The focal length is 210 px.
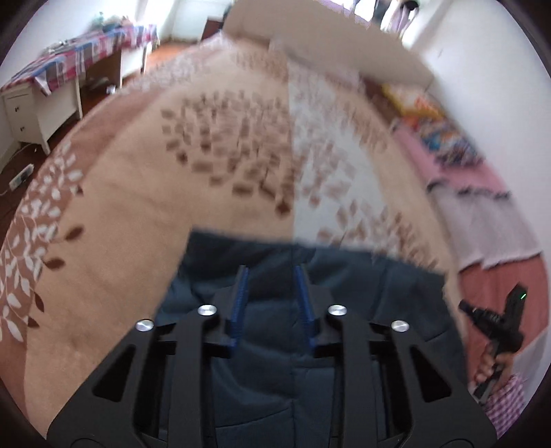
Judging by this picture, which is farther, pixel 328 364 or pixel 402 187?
pixel 402 187

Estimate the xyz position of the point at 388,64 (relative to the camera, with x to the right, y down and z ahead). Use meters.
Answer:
(0.912, -1.232, 1.135)

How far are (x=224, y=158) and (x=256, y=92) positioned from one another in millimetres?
328

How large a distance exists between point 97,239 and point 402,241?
530 millimetres

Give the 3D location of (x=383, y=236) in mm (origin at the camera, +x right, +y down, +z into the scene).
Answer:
(216, 31, 373)

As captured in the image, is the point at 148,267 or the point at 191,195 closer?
the point at 148,267

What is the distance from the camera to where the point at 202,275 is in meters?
0.21

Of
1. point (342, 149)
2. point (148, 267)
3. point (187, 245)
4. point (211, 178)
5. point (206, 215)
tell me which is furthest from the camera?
point (342, 149)

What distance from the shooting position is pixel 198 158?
304 mm

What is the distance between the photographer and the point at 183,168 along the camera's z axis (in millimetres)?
284

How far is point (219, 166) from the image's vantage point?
31.1 cm

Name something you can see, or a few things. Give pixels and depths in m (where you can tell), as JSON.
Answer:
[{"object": "dark blue quilted garment", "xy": [276, 345], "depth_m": 0.198}, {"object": "plaid cover", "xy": [69, 76]}]

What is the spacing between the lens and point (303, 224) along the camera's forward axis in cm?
30.9

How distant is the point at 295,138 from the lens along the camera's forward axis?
437mm

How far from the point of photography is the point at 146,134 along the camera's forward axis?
0.960 feet

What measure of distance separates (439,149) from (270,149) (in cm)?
84.5

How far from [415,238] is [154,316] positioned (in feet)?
1.72

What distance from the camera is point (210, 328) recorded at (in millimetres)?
70
